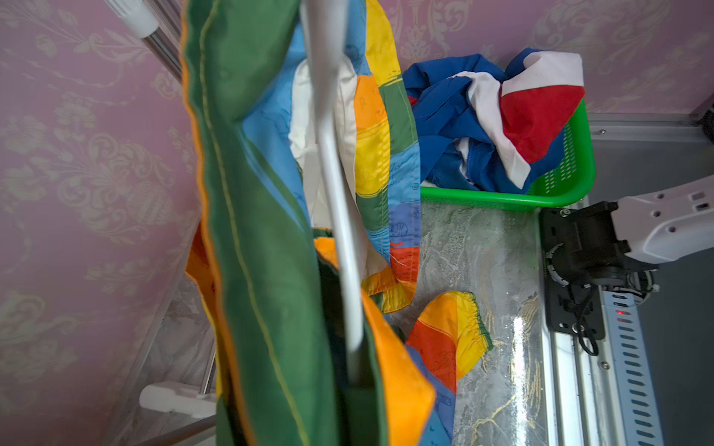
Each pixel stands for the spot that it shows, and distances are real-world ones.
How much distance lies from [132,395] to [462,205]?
0.723 metres

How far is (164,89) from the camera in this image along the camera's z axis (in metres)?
0.520

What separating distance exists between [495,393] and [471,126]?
0.378 metres

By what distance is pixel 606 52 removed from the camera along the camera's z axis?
42.5 centimetres

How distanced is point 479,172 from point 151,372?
2.290 ft

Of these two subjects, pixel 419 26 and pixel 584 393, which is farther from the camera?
pixel 419 26

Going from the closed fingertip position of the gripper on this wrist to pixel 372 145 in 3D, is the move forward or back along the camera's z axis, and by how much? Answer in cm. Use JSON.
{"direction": "forward", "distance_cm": 9.7}

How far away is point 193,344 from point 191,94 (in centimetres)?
57.5

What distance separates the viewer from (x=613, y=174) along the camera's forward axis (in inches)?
18.48

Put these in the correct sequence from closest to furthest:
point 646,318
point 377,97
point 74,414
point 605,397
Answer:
point 377,97 < point 605,397 < point 646,318 < point 74,414

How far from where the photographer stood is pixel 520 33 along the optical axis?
1.398 ft

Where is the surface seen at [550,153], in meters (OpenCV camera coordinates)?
(0.323, -0.101, 0.412)

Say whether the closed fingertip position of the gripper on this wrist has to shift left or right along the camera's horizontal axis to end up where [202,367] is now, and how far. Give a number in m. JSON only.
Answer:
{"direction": "left", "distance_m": 0.288}

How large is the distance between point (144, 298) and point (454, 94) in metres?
0.700

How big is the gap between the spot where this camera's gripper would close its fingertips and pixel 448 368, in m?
0.293

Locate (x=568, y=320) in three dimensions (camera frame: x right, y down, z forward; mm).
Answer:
(325, 145, 379)

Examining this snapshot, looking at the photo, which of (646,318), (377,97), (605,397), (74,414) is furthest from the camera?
(74,414)

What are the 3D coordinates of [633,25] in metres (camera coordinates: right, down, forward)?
(0.431, -0.281, 0.386)

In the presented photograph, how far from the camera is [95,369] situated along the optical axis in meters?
0.457

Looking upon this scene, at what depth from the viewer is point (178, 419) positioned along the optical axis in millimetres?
444

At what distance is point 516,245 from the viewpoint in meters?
0.448

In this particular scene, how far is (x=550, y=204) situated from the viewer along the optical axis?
377 millimetres

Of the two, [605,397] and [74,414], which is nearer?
[605,397]

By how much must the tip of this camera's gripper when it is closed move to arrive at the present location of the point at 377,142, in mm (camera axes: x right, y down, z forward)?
(17, -106, 97)

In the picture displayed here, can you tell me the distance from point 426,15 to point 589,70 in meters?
0.313

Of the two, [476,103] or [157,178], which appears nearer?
[476,103]

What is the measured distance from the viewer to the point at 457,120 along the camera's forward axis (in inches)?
15.74
